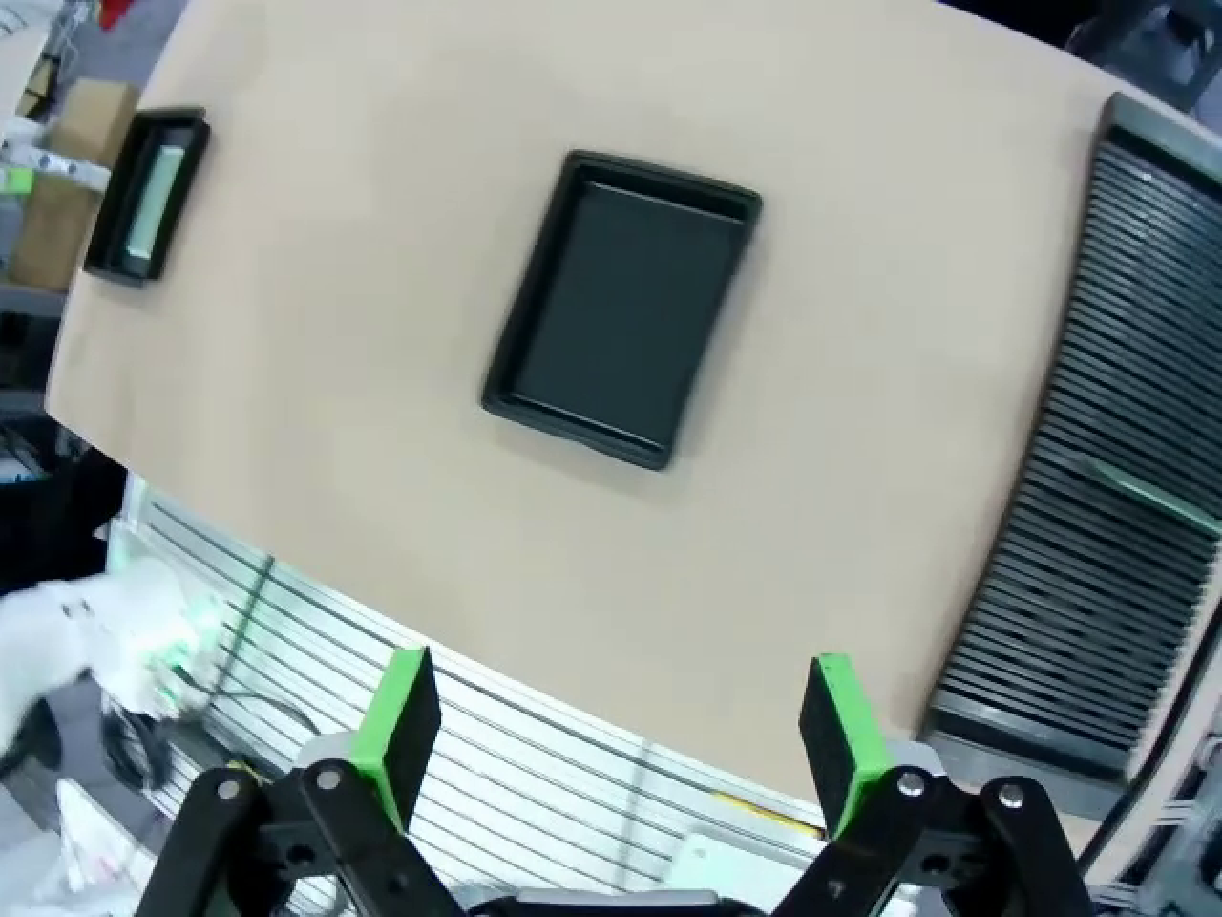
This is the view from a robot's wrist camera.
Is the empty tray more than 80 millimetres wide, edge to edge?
Yes

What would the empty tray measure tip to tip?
I make the empty tray about 190 millimetres.

